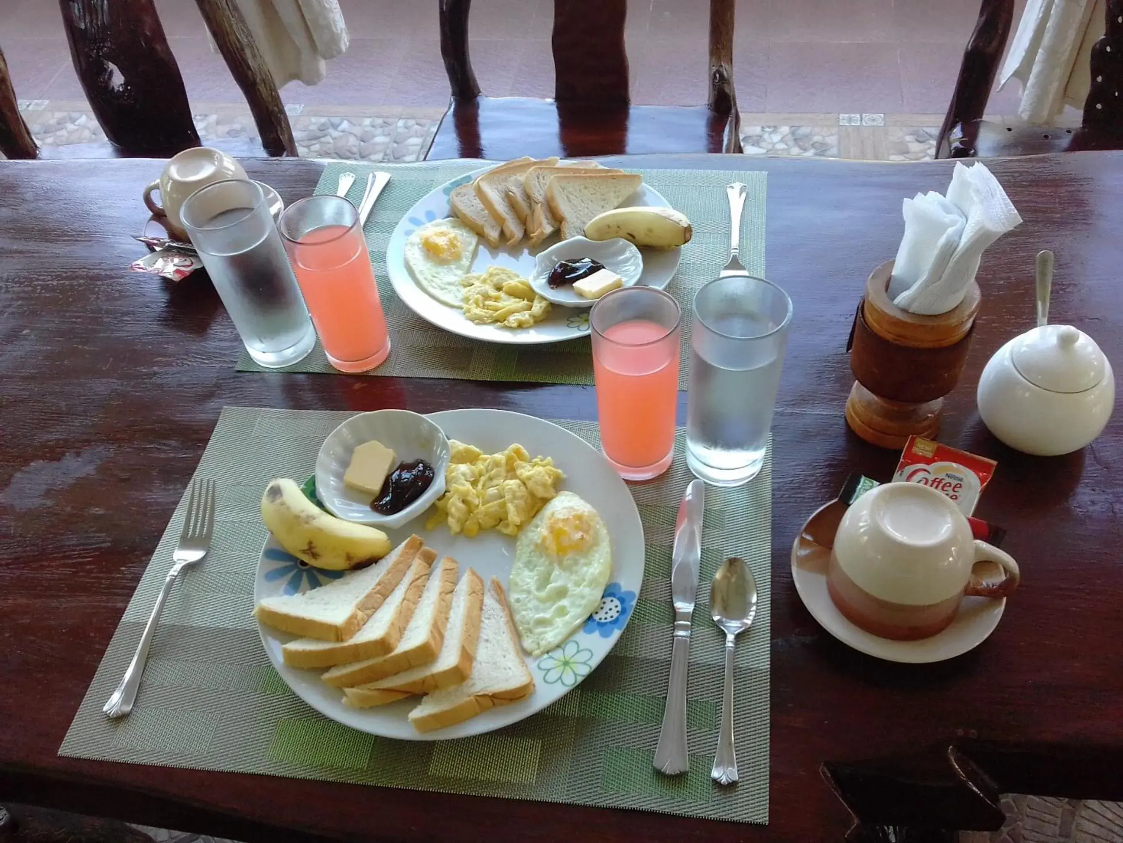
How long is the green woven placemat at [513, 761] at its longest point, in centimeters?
Approximately 42.0 cm
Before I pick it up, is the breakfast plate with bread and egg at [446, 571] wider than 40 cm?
No
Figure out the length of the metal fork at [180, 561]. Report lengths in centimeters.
Approximately 18.3 cm
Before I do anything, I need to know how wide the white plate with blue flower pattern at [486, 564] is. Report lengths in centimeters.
Approximately 26.3 cm
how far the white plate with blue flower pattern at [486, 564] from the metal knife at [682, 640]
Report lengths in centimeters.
Approximately 14.9 cm
